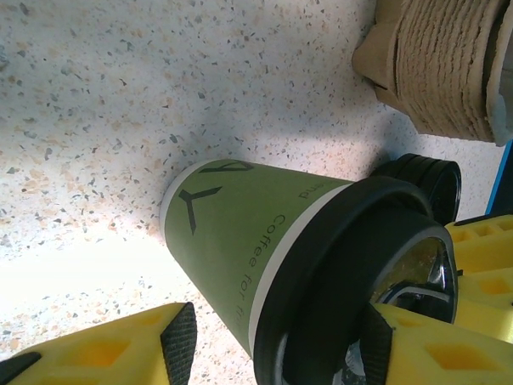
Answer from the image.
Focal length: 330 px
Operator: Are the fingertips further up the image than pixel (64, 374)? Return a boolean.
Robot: true
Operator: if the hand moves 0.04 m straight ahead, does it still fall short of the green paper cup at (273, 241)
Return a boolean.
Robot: false
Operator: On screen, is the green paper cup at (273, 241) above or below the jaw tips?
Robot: above
